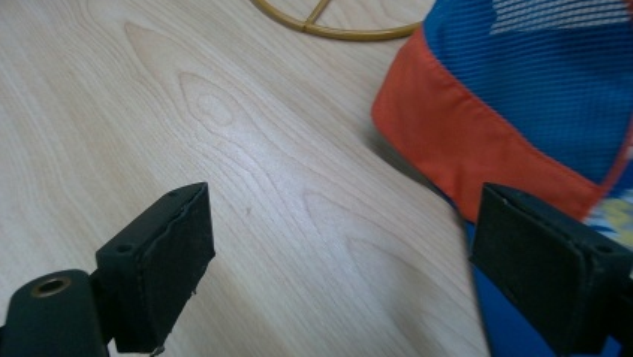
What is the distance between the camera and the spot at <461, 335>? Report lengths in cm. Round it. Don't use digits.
Twelve centimetres

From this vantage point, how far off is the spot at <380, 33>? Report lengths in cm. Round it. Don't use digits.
Nineteen centimetres

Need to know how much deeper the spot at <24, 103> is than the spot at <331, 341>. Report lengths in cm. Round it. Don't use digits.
Five centimetres

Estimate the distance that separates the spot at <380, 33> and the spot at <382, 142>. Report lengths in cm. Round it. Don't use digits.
Seven centimetres

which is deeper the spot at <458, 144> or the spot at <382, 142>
The spot at <382, 142>

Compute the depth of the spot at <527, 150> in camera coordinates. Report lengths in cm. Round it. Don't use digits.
Twelve centimetres

